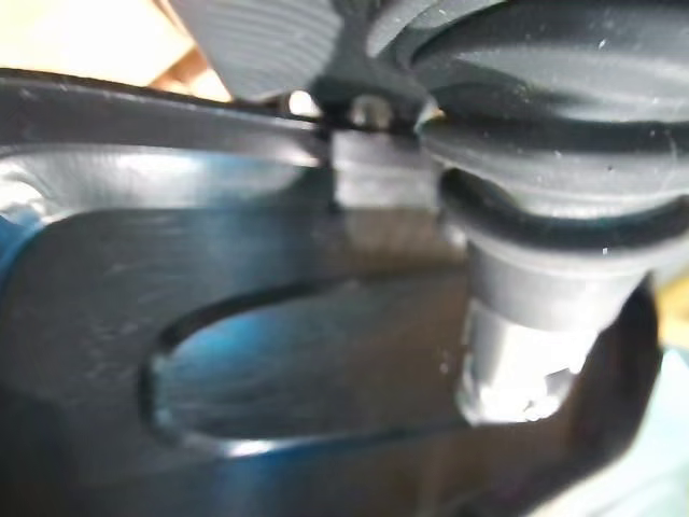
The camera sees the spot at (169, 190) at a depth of 11.9 cm.
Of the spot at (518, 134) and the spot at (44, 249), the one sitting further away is the spot at (44, 249).
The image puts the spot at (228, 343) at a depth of 12.8 cm.
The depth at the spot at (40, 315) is 11.5 cm.
